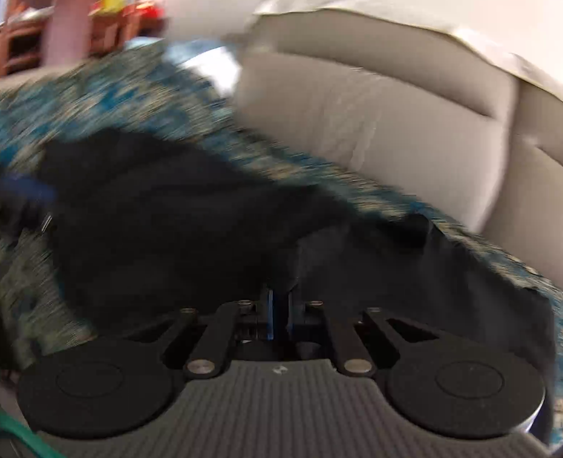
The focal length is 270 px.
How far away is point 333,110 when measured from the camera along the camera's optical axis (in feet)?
1.638

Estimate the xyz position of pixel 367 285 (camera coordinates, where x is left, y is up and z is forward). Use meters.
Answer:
(-0.068, -0.045, 0.203)

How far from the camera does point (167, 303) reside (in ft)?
0.557

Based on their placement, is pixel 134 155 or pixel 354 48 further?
pixel 354 48

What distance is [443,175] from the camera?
0.440 m

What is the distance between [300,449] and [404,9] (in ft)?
2.399

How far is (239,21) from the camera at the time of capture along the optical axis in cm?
83.3

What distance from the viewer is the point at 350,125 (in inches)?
19.29

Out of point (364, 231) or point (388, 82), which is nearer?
point (364, 231)

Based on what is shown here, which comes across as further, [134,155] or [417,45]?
[417,45]

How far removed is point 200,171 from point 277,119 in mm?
329

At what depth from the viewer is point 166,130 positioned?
443 mm

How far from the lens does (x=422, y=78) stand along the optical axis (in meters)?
0.449

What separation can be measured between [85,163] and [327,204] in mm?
321

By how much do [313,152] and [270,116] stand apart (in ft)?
0.438

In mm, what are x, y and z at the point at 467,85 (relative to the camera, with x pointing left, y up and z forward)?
(-397, 303, 409)

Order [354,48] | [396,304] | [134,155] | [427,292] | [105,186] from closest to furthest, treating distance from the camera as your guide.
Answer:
1. [396,304]
2. [427,292]
3. [105,186]
4. [134,155]
5. [354,48]

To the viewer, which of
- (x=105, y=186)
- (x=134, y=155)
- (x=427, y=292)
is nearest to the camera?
(x=427, y=292)

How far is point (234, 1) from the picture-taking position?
0.818 m

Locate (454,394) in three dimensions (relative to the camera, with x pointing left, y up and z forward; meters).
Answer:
(-0.037, -0.036, 0.041)

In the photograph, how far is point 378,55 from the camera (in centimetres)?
47.2

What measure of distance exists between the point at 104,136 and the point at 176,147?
5.92 inches
